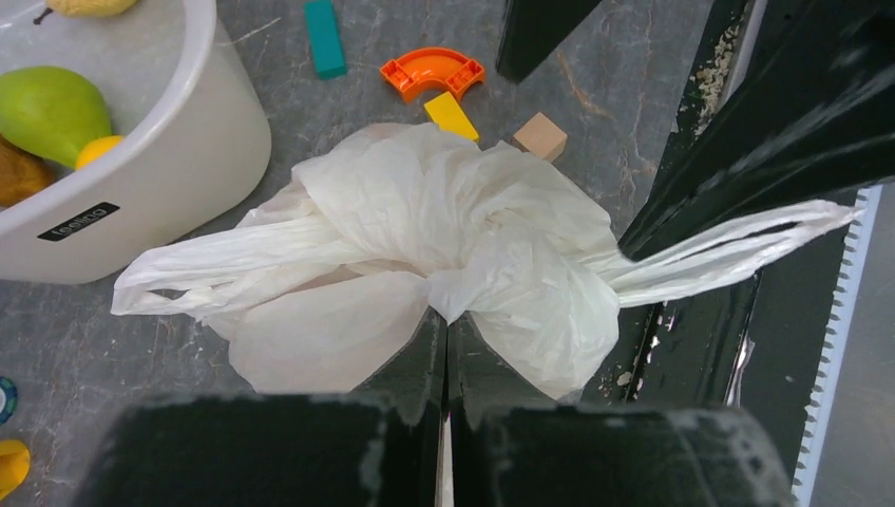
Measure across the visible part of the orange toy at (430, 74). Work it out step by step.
Actual size ≈ 8.7 cm
Edge pixels: (382, 75), (483, 73)
Apparent size = sqrt((483 - 382)^2 + (75 - 73)^2) = 101 px
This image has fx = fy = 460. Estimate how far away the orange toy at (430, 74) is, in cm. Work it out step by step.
Distance from the camera = focal length * actual size / apparent size = 460 * 8.7 / 101 = 39.6 cm
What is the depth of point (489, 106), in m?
0.390
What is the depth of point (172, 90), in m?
0.242
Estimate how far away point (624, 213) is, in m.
0.361
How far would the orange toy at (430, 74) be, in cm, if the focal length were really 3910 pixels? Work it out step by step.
Distance from the camera = focal length * actual size / apparent size = 3910 * 8.7 / 101 = 336.8 cm
